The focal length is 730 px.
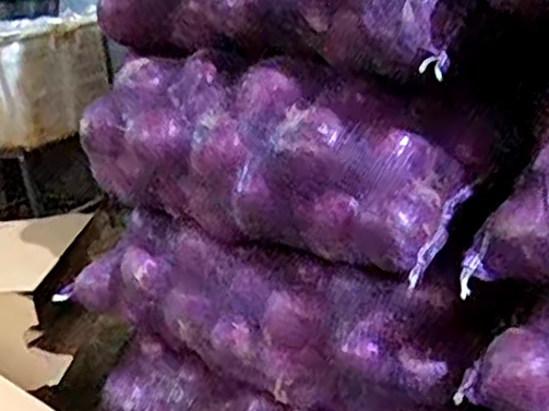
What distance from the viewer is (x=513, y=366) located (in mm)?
778

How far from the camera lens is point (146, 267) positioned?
107.3cm

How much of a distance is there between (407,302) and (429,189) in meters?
0.15

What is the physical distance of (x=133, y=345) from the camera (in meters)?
1.15

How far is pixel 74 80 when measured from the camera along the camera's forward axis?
6.593 feet

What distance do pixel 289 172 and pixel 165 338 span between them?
1.300 ft

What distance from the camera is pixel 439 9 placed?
0.81 m

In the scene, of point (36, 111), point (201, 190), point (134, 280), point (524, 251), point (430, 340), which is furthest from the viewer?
point (36, 111)

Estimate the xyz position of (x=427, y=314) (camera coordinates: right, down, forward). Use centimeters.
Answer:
(18.3, 13.1, 89.1)

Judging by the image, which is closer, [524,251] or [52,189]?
[524,251]

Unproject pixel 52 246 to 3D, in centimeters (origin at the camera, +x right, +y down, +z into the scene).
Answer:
(-39.8, 7.5, 128.9)

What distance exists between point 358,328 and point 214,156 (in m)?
0.28

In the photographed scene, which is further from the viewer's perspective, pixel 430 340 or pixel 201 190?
pixel 201 190

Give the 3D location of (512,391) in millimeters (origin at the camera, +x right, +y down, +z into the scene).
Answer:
(247, 194, 782)

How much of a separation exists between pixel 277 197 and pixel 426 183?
18.0 centimetres

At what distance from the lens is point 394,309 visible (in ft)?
2.94

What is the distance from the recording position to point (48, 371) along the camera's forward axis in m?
1.19

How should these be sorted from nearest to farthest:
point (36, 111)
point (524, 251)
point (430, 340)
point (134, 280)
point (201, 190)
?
1. point (524, 251)
2. point (430, 340)
3. point (201, 190)
4. point (134, 280)
5. point (36, 111)

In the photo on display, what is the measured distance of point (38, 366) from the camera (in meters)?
1.19

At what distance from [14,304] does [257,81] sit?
0.55m

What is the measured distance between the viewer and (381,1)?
2.560ft

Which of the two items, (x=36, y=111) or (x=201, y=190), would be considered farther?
(x=36, y=111)

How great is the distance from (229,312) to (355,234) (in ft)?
0.86
